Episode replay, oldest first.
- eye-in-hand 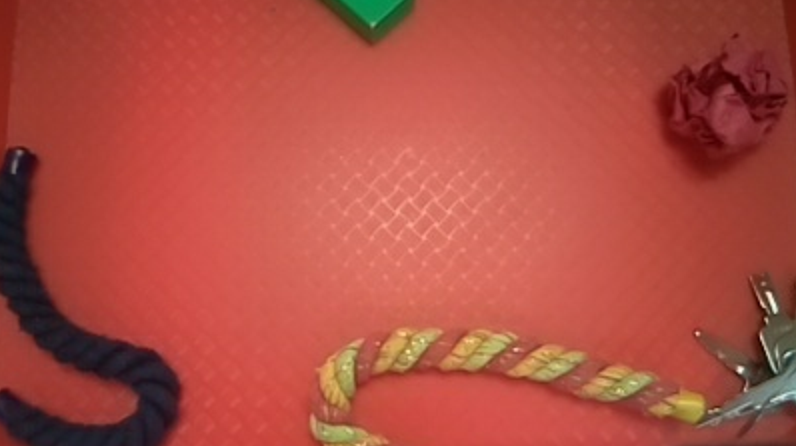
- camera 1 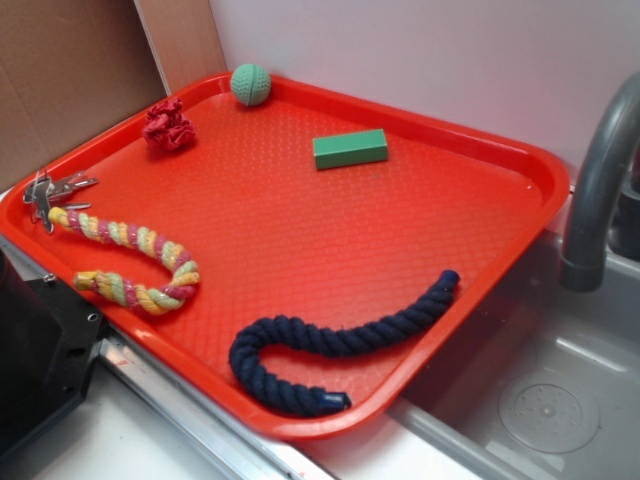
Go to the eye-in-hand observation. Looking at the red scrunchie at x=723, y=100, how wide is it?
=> About 5.7 cm
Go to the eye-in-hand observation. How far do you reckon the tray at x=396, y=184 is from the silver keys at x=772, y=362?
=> About 18.8 cm
